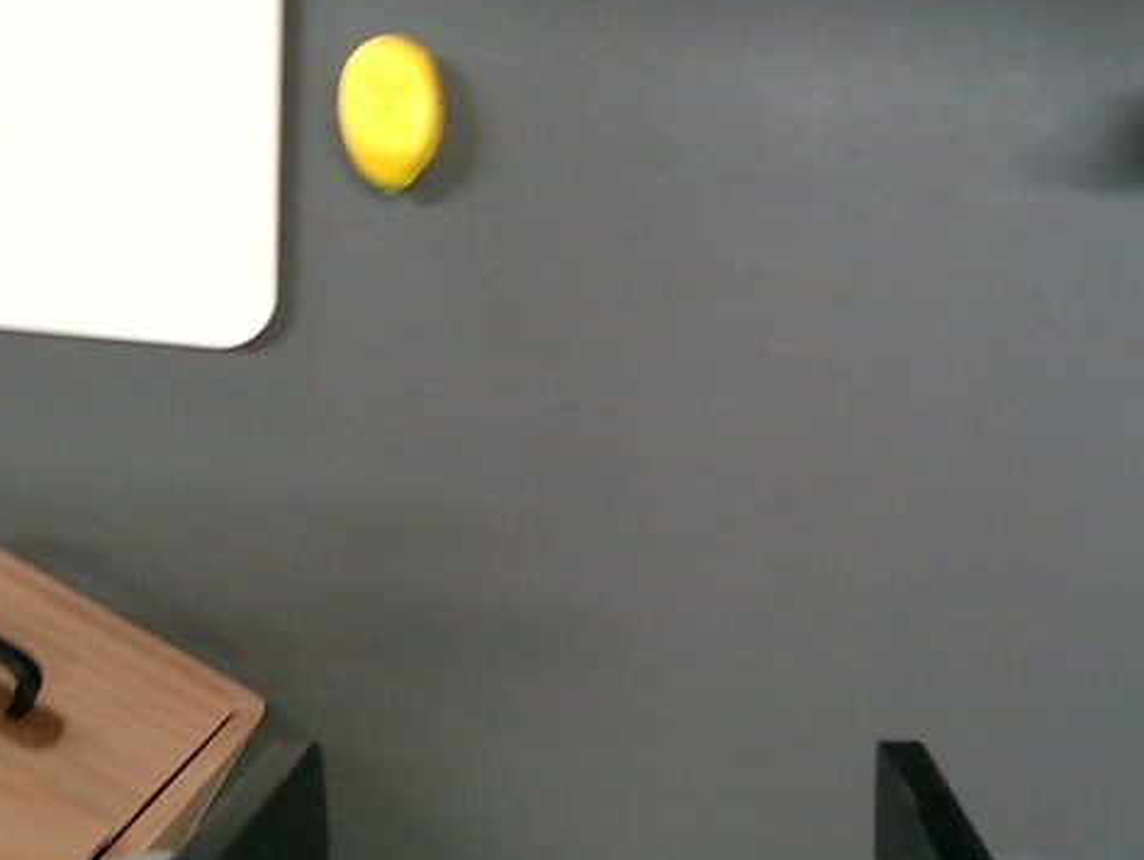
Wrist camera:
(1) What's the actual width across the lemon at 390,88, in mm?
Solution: 60 mm
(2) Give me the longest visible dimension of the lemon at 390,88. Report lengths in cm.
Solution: 8.6 cm
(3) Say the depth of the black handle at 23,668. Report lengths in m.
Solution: 0.500 m
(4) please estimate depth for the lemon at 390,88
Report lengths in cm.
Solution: 53.0 cm
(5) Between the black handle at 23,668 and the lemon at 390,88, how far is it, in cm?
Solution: 37.6 cm
